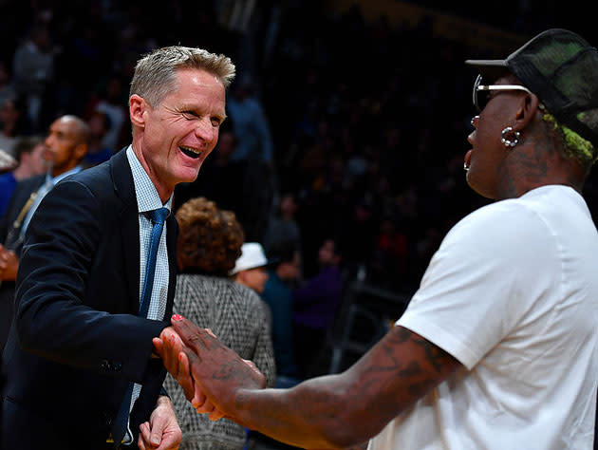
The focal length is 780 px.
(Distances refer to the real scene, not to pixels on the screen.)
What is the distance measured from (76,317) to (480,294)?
1.03 metres

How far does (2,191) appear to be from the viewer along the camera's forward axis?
5.19 meters

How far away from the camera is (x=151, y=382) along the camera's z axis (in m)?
2.39

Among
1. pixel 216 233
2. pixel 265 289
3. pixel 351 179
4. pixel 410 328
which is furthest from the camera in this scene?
pixel 351 179

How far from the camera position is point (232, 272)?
499 cm

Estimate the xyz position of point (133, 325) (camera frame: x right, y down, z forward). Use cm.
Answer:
(-44, 27, 206)

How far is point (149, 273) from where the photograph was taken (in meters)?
2.31

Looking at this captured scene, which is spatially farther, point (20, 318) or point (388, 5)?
point (388, 5)

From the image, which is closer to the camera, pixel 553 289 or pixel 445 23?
pixel 553 289

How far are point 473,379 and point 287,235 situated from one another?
831 cm

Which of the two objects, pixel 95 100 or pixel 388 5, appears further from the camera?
pixel 388 5

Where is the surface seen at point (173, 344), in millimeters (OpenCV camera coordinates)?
(-330, 313, 2043)

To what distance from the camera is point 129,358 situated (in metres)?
2.05

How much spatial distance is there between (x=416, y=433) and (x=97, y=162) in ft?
22.4

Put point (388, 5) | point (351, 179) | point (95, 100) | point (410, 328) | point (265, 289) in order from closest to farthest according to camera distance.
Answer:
1. point (410, 328)
2. point (265, 289)
3. point (95, 100)
4. point (351, 179)
5. point (388, 5)

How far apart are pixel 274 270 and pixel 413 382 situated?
18.5 feet

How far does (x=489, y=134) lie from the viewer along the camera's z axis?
184cm

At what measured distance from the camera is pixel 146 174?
7.89 feet

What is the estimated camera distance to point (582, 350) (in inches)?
67.0

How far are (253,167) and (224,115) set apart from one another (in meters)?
7.65

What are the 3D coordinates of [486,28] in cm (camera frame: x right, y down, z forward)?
(412, -433, 1712)

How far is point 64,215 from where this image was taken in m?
2.14

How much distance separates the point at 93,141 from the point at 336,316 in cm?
325
